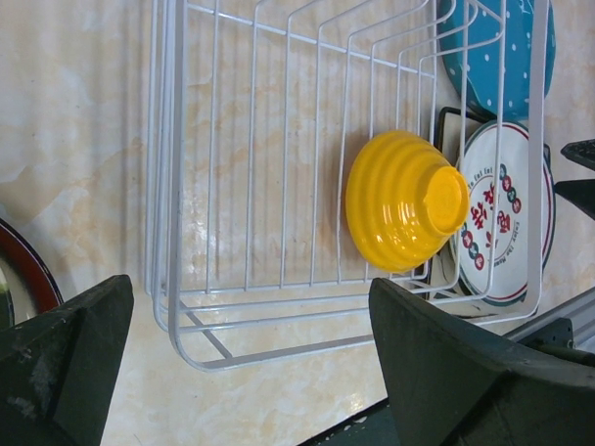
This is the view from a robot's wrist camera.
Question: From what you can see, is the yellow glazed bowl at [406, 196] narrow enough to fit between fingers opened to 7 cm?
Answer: no

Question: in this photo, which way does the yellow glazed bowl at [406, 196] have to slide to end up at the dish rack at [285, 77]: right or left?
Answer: left

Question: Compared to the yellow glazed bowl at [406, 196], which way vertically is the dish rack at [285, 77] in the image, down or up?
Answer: up

